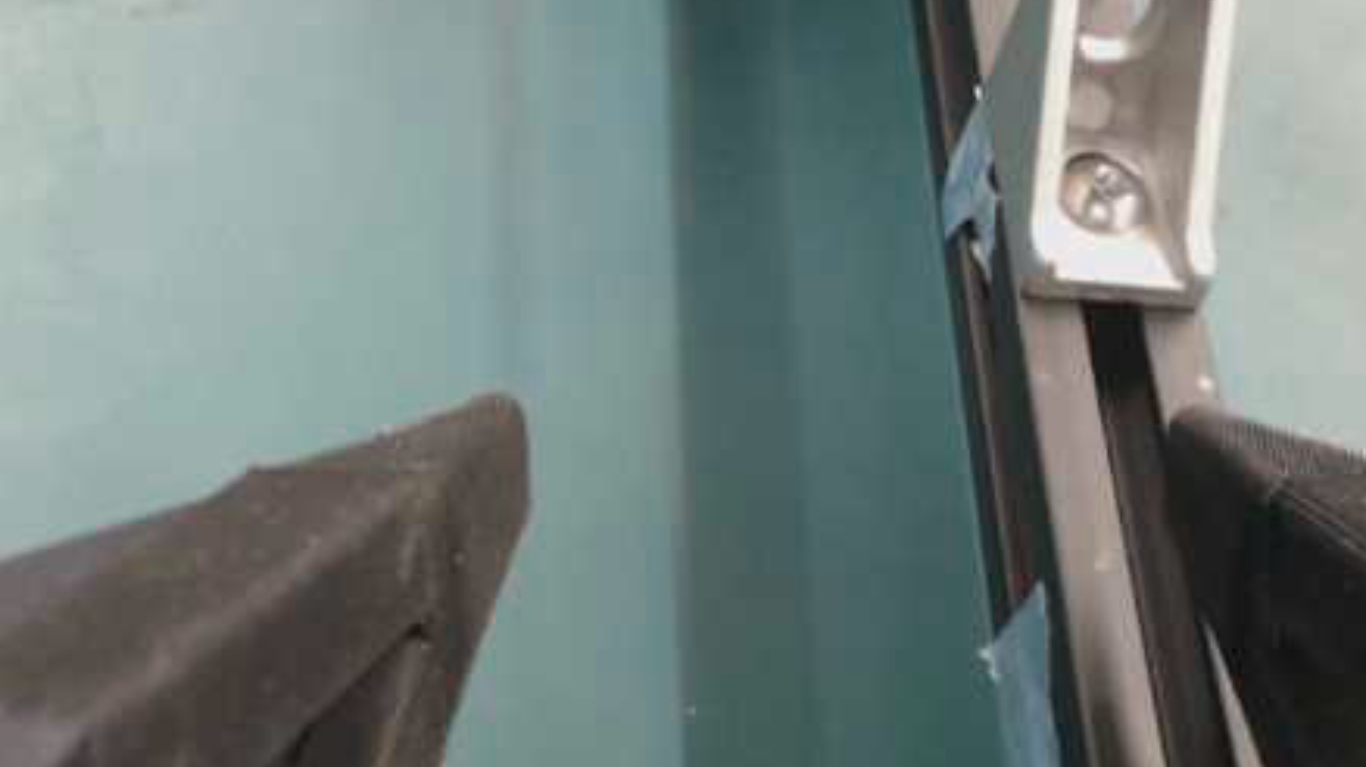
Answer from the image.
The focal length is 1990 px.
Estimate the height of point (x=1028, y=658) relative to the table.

It's 0.027 m up.

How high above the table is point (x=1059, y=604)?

Its height is 0.036 m.

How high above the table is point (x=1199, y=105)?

Its height is 0.050 m.

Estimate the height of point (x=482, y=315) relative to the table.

Its height is 0.000 m.

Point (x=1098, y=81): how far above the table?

It's 0.045 m up.

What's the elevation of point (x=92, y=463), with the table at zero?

Its height is 0.000 m.

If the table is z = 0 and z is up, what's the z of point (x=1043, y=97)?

Its height is 0.049 m.

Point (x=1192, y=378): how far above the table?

It's 0.036 m up.

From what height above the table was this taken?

It's 0.177 m up.

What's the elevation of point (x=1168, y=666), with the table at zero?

Its height is 0.033 m.

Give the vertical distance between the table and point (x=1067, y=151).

Its height is 0.041 m.

